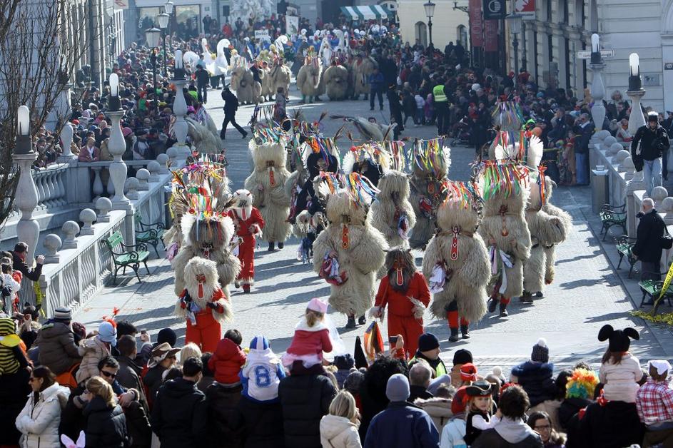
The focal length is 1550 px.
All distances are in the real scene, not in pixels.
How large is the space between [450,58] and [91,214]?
1112 inches

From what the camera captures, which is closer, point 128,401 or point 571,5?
point 128,401

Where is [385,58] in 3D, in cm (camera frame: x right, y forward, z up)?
(136, 4269, 458)

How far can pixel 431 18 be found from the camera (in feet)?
195

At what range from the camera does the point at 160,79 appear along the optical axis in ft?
152

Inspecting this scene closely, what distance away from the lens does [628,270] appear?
830 inches

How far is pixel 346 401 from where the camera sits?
10391 mm

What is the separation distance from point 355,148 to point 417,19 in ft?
141

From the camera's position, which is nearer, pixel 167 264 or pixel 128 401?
pixel 128 401

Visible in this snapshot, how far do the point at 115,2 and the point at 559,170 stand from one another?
3127 cm

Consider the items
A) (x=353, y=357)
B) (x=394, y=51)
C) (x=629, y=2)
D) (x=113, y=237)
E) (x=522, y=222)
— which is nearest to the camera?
(x=353, y=357)

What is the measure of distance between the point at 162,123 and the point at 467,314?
16580mm

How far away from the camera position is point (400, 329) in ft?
52.7

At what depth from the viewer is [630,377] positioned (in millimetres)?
11219

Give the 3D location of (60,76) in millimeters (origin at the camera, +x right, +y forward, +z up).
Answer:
(-4243, 23750, 2264)

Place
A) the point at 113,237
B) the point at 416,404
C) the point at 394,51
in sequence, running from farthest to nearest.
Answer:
the point at 394,51 > the point at 113,237 > the point at 416,404

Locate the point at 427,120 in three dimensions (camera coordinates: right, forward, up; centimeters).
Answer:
(234, 3988, 268)

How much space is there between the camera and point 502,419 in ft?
32.8

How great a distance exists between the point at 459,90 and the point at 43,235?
12.9m

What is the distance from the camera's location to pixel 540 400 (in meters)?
11.3

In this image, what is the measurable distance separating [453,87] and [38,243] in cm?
1477

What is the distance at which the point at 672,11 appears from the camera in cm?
3528

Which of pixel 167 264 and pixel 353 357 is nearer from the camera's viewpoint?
pixel 353 357
